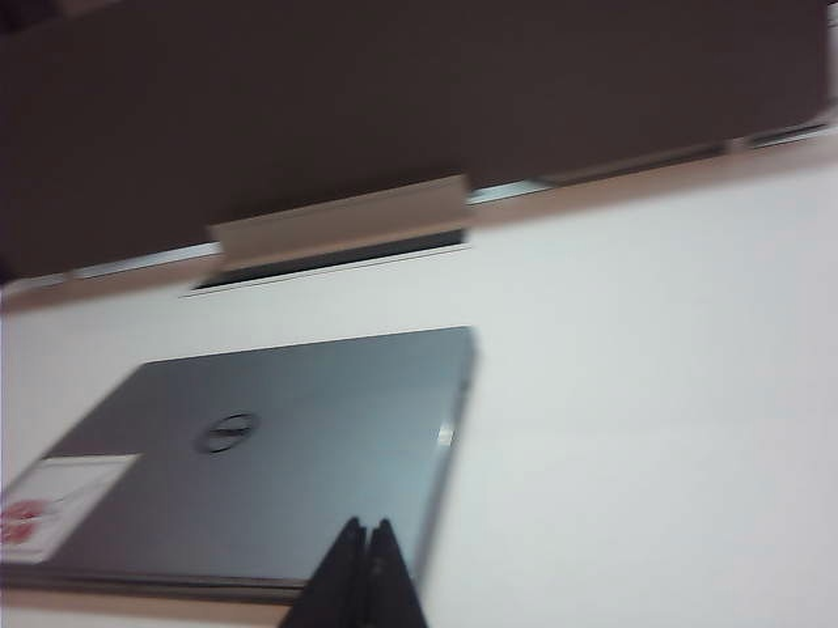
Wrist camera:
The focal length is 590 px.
Operator: Give me the side offset to the white sticker seen at x=54, y=496, measured from the fingertips. Use a full sentence.
Robot: The sideways correction needed to align the end effector with the white sticker seen at x=54, y=496 is 9.7 in left.
Operator: Is the gripper going to be short of the white sticker seen at x=54, y=496 even after moving 6.6 in in the direction it points? Return a boolean.
Robot: true
